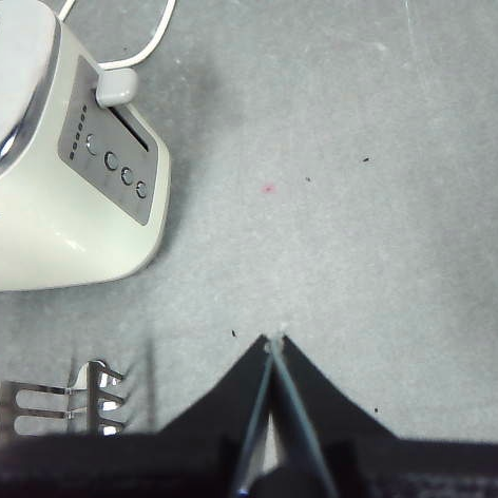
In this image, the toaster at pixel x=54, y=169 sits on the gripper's left.
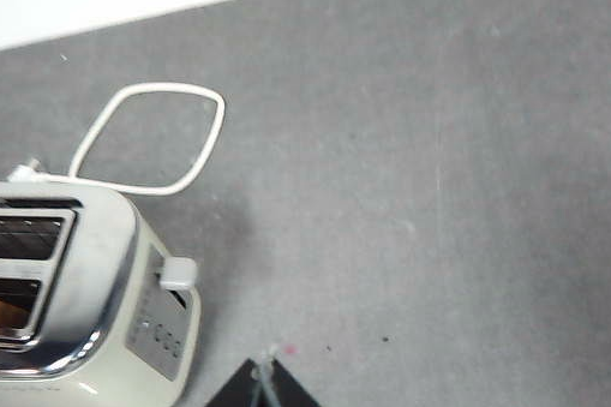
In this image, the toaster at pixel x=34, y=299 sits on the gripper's left.
